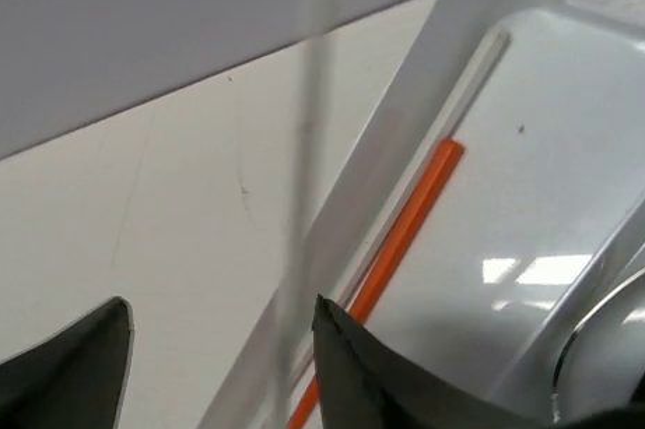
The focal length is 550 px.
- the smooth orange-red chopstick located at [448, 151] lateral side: Right
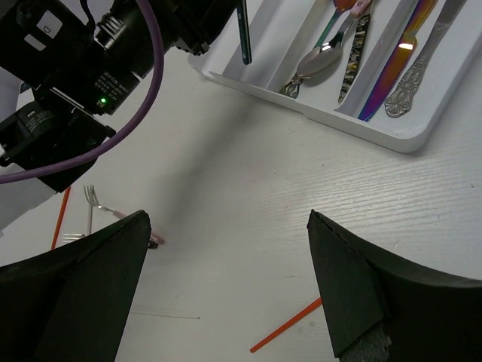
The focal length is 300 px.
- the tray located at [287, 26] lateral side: Right
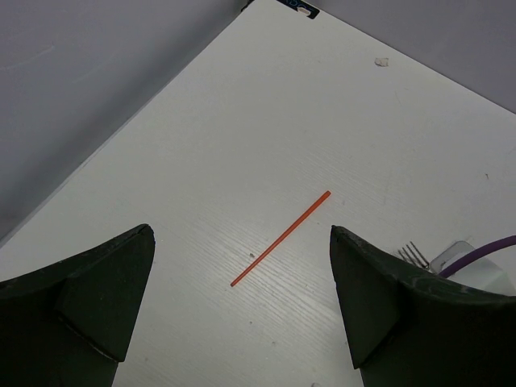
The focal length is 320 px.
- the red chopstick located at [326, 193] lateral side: Right
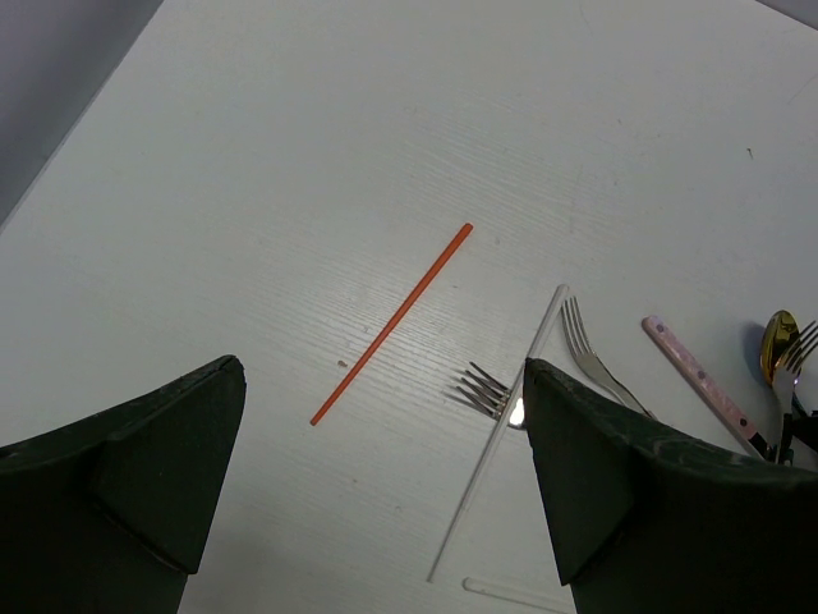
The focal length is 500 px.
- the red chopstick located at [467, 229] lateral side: Right
